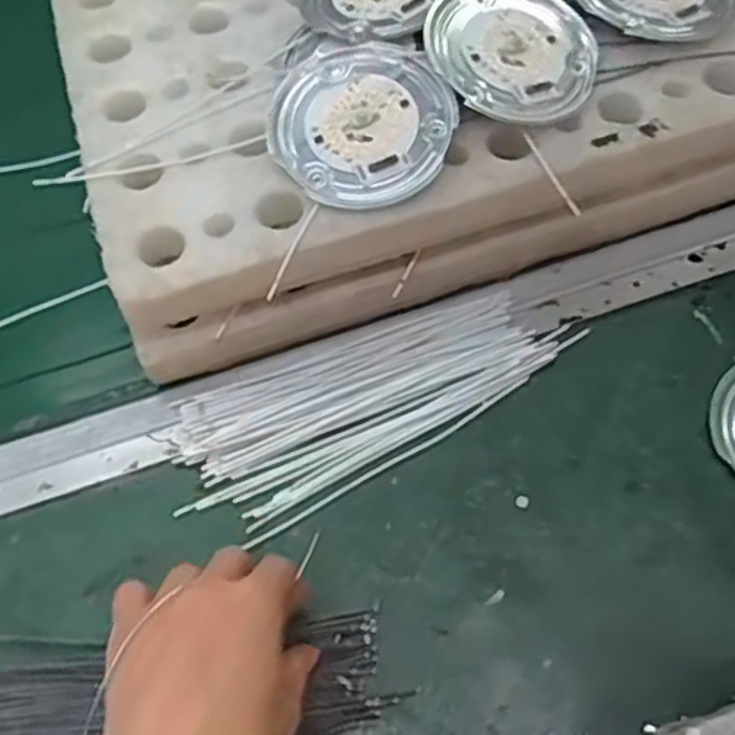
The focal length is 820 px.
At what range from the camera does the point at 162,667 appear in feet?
1.002

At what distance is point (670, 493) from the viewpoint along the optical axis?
43.6cm

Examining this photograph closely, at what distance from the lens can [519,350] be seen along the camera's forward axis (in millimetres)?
485

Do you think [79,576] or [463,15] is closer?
[79,576]

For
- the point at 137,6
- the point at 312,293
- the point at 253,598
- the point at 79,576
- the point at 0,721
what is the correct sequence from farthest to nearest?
the point at 137,6 → the point at 312,293 → the point at 79,576 → the point at 0,721 → the point at 253,598

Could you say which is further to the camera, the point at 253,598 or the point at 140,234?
the point at 140,234

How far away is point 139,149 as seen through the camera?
49.3 cm

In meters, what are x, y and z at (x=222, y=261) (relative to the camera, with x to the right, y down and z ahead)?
(-0.079, -0.058, 0.445)

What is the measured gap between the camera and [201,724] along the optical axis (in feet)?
0.956

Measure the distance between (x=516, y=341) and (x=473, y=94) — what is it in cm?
14.6

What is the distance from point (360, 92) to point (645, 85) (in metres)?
0.173

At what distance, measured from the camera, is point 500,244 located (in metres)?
0.496

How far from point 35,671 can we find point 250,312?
0.700ft

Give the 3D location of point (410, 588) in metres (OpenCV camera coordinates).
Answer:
(0.022, 0.111, 0.420)

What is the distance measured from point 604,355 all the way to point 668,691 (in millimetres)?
185

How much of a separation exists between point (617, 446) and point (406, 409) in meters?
0.117

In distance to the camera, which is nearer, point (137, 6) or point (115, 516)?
point (115, 516)

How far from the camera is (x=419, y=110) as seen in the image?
1.538ft

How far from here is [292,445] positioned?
463mm

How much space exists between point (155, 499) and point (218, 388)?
2.83 inches

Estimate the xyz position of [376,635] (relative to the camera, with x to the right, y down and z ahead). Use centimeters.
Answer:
(0.4, 12.9, 40.5)

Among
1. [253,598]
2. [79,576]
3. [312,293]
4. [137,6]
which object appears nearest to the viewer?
[253,598]

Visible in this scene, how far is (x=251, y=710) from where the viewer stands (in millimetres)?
304
